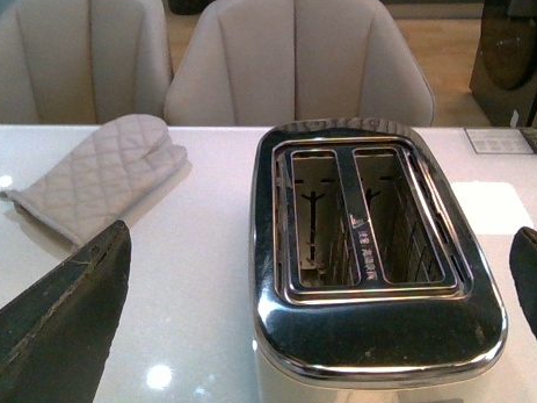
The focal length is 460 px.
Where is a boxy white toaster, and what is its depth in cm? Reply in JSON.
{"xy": [375, 346], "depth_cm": 25.0}
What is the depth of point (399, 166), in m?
0.399
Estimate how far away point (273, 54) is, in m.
0.921
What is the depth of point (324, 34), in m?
0.915
